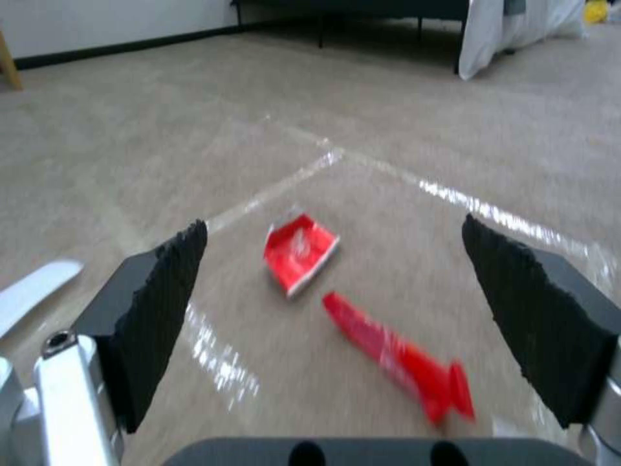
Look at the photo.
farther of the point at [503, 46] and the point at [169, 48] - The point at [169, 48].
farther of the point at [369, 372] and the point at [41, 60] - The point at [41, 60].
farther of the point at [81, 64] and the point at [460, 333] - The point at [81, 64].
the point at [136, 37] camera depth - 7 ft.
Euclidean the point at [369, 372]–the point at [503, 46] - 6 ft.
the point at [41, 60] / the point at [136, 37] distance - 2 ft.
